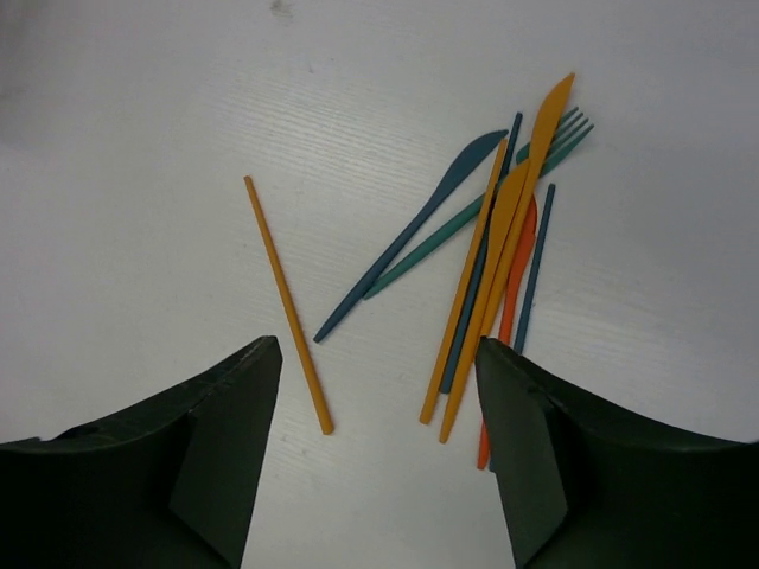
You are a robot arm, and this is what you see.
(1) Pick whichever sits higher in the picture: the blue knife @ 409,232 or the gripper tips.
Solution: the blue knife @ 409,232
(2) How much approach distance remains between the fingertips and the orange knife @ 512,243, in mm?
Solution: 128mm
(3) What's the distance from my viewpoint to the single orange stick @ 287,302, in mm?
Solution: 322mm
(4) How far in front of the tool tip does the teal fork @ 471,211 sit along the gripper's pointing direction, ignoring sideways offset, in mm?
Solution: 149mm
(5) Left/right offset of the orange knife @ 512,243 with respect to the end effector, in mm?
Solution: right 85mm
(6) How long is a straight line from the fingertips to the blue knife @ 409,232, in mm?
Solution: 170mm
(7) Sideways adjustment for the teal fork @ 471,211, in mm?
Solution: right 60mm
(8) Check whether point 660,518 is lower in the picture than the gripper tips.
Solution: yes
